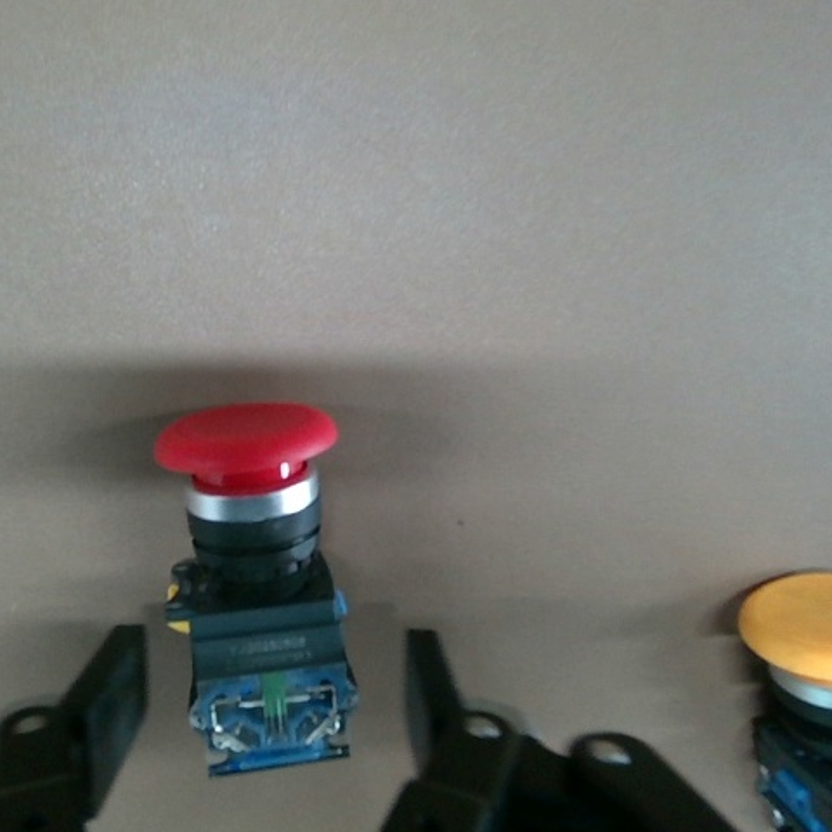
[request] what sideways move puts the gripper in line with the like orange-yellow-capped button at [815, 668], in mm? Answer in JSON. Use signs: + is right.
[reply] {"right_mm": 124}
